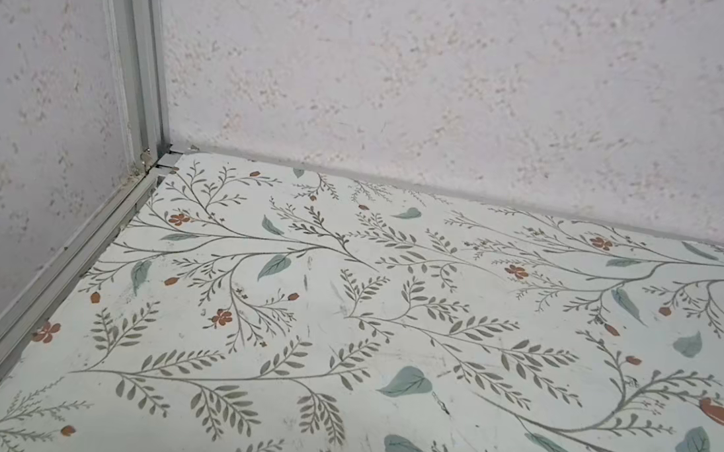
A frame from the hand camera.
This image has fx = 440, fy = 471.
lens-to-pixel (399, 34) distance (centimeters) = 41.8
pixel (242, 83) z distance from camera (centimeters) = 44.4
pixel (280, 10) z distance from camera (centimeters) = 41.1
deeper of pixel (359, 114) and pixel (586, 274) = pixel (359, 114)
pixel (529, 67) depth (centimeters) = 42.9
